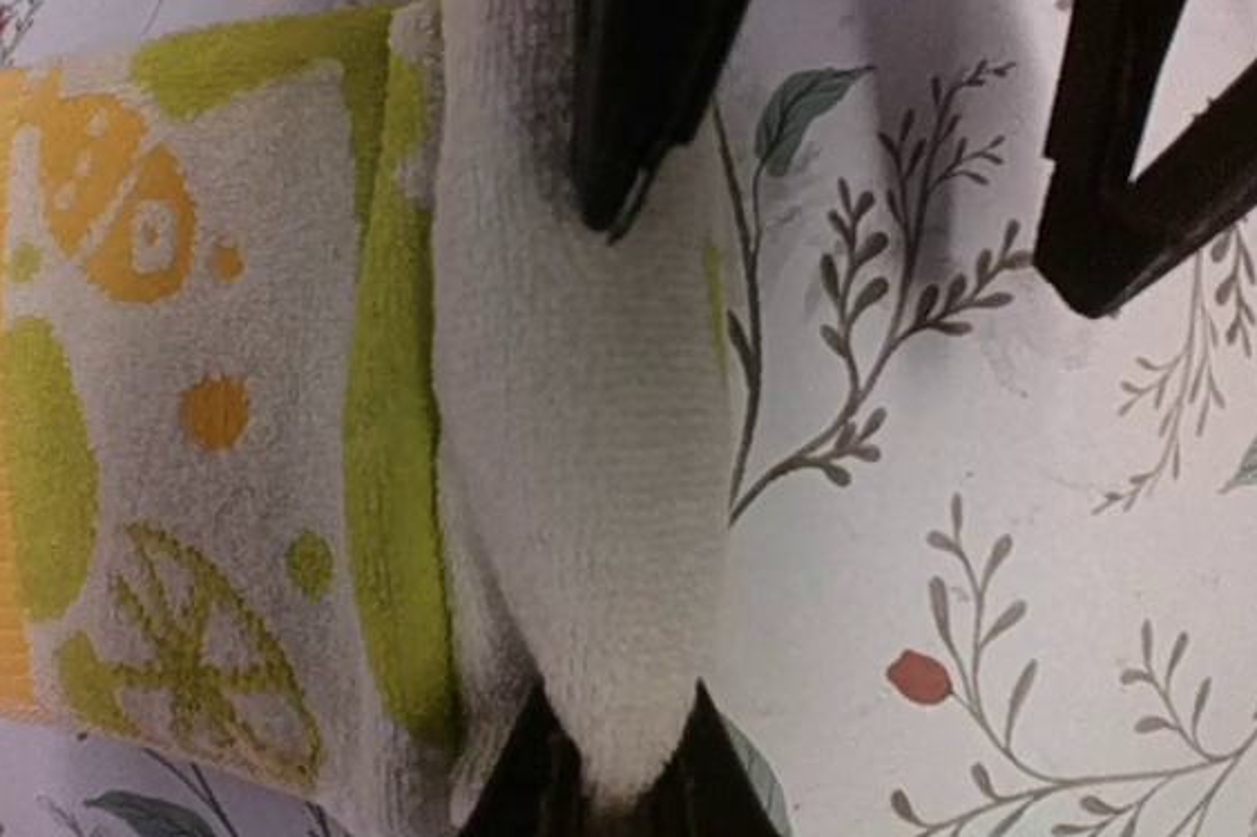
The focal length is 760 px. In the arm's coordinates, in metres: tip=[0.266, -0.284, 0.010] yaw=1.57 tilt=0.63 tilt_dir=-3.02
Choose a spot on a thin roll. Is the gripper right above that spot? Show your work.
Thin roll: at (581, 523)
Where the gripper would land: (620, 693)
Error right in the picture ≈ -0.002 m
Error up in the picture ≈ 0.026 m
Picture right, in the arm's axes = (cos(yaw), sin(yaw)) = (cos(1.57), sin(1.57)) = (0.001, 1.000)
Picture up, in the arm's axes = (-sin(yaw), cos(yaw)) = (-1.000, 0.001)
Move = error right × picture right + error up × picture up = -0.002 × (0.001, 1.000) + 0.026 × (-1.000, 0.001) = (-0.026, -0.002) m
New position = tip + move = (0.266, -0.284) + (-0.026, -0.002) = (0.240, -0.286) m
Length of the move = √((-0.026)² + (-0.002)²) = 0.026 m
Lined up (within 0.02 m)? 0.026 ≥ 0.02, so no
